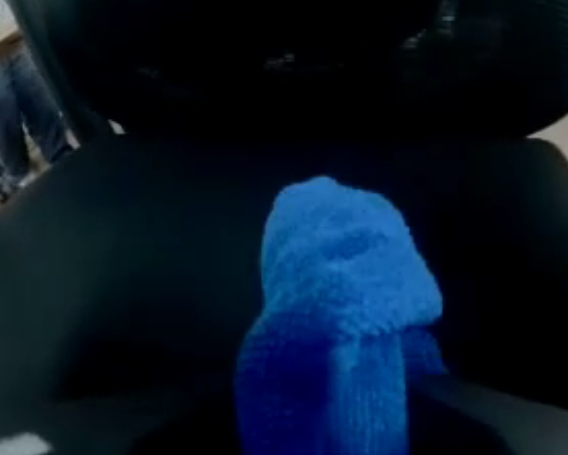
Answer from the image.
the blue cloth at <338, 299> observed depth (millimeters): 71
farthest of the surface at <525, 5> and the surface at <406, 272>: surface at <525, 5>
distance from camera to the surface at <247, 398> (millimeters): 78
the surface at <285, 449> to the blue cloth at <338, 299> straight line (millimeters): 43
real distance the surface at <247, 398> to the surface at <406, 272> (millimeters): 53
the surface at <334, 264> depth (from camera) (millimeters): 78
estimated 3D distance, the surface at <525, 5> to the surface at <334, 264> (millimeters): 192
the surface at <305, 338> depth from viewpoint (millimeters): 71
